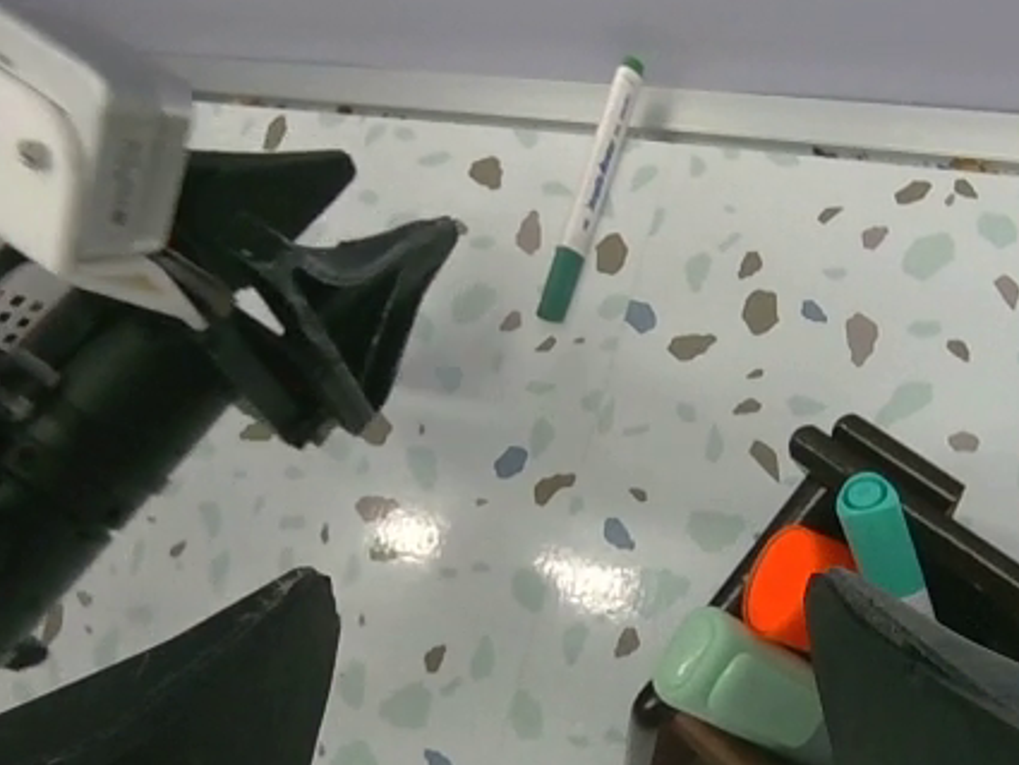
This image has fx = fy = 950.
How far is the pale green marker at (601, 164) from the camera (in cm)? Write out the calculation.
Actual span ≈ 12.3 cm
Edge pixels: (548, 321), (637, 60)
Apparent span = √((637 - 548)² + (321 - 60)²) = 276 px
Depth = focal length · actual span / apparent span = 950 · 12.3 / 276 = 42.3 cm
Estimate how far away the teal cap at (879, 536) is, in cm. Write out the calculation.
Actual span ≈ 1.2 cm
Edge pixels: (850, 546), (904, 528)
Apparent span = √((904 - 850)² + (546 - 528)²) = 57 px
Depth = focal length · actual span / apparent span = 950 · 1.2 / 57 = 20.0 cm
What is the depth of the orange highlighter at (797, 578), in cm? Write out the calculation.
Actual span ≈ 2.5 cm
Edge pixels: (767, 636), (819, 536)
Apparent span = √((819 - 767)² + (636 - 536)²) = 113 px
Depth = focal length · actual span / apparent span = 950 · 2.5 / 113 = 21.0 cm
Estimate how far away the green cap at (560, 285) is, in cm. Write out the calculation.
Actual span ≈ 3.1 cm
Edge pixels: (550, 319), (571, 250)
Apparent span = √((571 - 550)² + (319 - 250)²) = 72 px
Depth = focal length · actual span / apparent span = 950 · 3.1 / 72 = 40.9 cm
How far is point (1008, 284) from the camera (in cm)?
35.0
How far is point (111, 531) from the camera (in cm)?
27.3
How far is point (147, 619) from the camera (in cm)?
44.3
